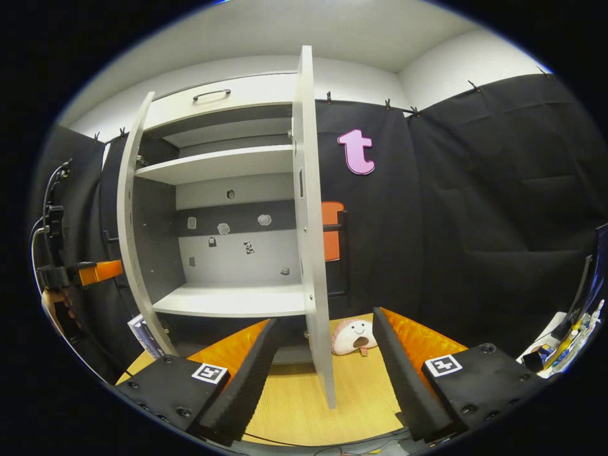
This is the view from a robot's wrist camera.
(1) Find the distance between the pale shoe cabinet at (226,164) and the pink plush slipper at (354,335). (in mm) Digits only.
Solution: 318
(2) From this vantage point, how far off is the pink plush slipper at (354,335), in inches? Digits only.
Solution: 10
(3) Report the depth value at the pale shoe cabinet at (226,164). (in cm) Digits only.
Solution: 21
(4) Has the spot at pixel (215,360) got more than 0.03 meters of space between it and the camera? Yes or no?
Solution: Yes
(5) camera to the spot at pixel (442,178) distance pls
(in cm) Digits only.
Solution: 35
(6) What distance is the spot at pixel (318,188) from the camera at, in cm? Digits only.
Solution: 8
